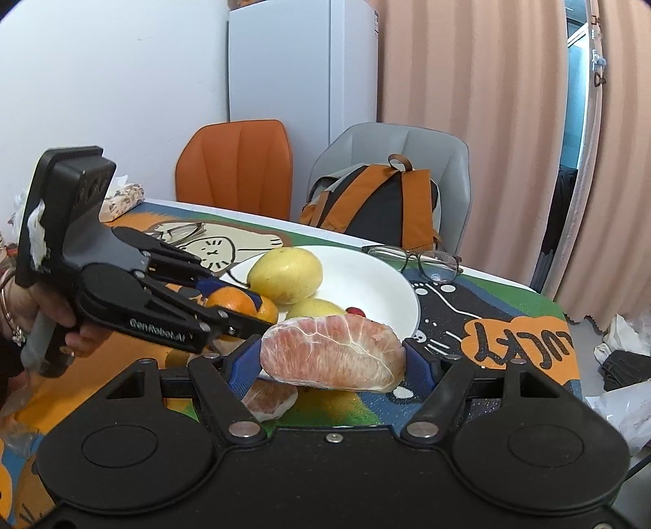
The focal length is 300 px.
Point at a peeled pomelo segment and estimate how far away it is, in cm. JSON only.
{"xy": [346, 351], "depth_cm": 13.3}
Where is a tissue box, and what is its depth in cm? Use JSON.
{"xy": [127, 197], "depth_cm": 61.1}
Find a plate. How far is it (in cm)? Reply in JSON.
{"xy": [358, 280], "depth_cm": 34.3}
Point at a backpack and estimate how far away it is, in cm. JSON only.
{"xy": [385, 204], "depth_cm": 69.3}
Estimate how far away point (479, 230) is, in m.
1.368
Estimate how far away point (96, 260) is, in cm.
14.8
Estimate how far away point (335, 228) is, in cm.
69.4
